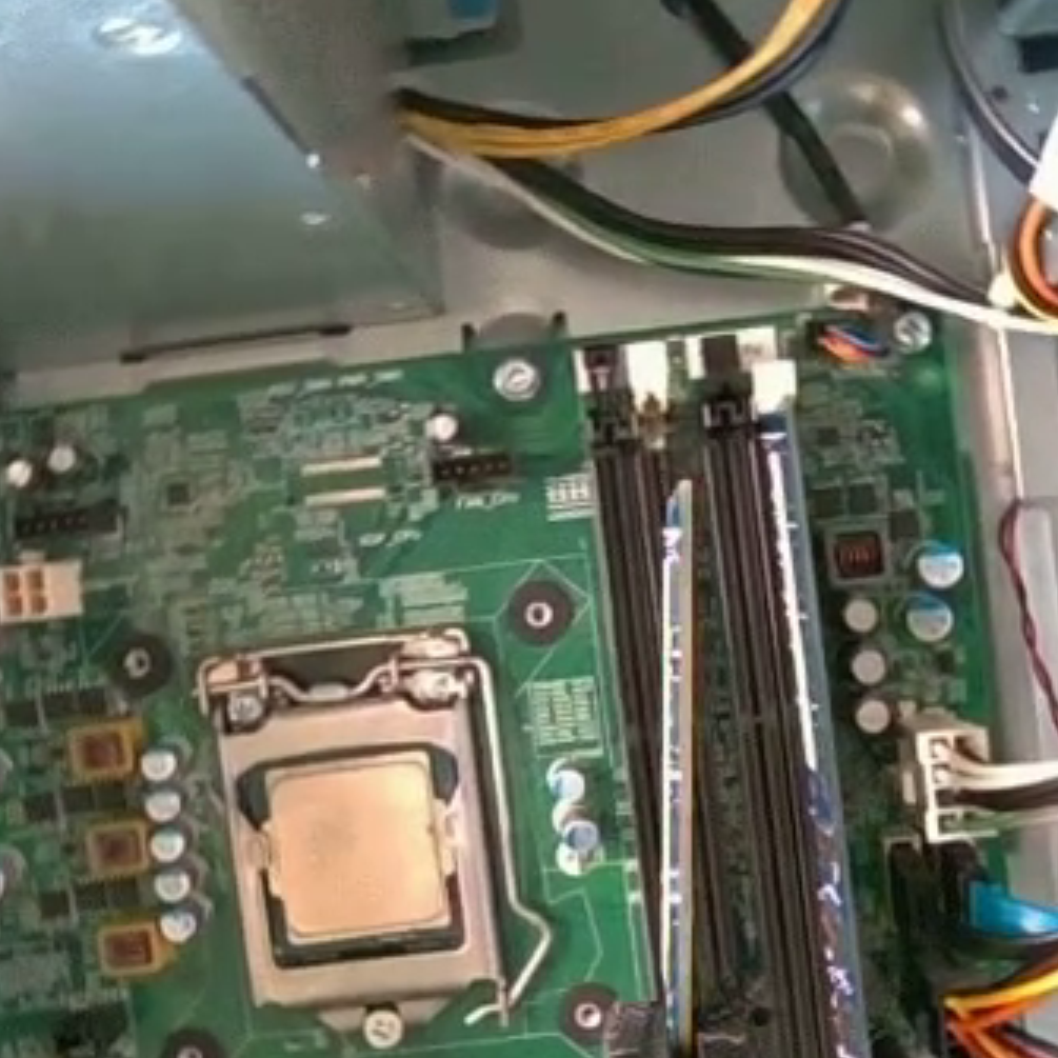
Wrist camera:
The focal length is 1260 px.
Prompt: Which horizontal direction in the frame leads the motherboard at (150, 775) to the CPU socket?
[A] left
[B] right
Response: [B]

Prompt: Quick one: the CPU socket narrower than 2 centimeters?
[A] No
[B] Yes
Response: [A]

